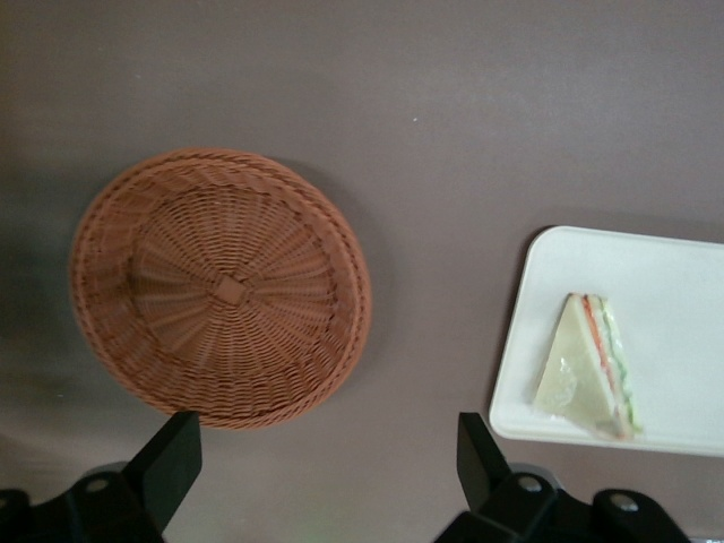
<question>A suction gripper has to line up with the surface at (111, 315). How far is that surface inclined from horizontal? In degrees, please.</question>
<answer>60</answer>
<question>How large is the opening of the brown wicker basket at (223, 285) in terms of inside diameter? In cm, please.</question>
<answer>27.2</answer>
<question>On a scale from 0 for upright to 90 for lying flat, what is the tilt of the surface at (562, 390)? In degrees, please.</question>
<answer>88</answer>
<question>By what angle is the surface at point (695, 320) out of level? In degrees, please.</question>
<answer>0</answer>
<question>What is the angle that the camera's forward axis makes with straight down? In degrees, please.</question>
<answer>18</answer>
